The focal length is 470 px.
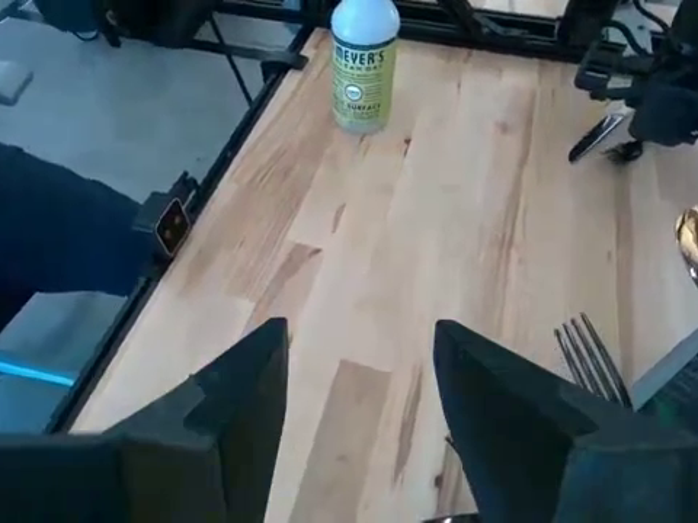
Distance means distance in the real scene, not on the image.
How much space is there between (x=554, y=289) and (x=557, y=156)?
0.18 metres

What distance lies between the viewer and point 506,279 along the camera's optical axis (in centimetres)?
43.5

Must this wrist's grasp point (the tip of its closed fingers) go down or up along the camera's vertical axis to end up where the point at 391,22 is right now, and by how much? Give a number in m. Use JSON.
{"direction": "up", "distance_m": 0.249}

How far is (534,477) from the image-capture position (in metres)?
0.07

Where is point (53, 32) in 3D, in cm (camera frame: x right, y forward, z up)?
(-127.3, 192.9, 98.6)

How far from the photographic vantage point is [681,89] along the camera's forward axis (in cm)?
41.8

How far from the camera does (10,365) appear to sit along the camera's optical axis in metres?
1.02

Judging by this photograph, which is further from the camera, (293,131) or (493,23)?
(493,23)

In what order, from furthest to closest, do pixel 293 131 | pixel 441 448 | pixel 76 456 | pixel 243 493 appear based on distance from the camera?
pixel 293 131, pixel 441 448, pixel 243 493, pixel 76 456

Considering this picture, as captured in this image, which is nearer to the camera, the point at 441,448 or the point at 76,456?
the point at 76,456

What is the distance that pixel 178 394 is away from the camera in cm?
6.7

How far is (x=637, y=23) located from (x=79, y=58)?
1.96 m

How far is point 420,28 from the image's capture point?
0.64 metres

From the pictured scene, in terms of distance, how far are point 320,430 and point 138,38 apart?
200.9 centimetres

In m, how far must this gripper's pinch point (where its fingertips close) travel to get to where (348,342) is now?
0.29

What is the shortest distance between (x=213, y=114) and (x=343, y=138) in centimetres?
125.2

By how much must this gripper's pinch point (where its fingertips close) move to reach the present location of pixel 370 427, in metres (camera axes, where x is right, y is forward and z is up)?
(0.012, 0.249, -0.108)

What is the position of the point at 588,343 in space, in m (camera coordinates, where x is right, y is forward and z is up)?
(0.197, 0.401, -0.068)

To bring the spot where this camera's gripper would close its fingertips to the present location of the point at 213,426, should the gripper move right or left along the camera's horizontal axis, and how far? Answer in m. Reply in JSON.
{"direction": "left", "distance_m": 0.021}

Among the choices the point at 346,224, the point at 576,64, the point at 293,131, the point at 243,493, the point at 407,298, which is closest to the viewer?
the point at 243,493

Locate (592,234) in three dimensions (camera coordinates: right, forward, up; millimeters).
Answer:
(233, 466, 26)

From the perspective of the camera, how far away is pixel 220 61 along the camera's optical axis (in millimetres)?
1803

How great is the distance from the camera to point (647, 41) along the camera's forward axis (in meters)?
0.49

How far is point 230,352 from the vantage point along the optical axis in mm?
84

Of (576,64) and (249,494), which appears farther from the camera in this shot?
(576,64)

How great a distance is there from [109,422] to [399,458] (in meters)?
0.22

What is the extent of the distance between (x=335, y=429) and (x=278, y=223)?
8.21 inches
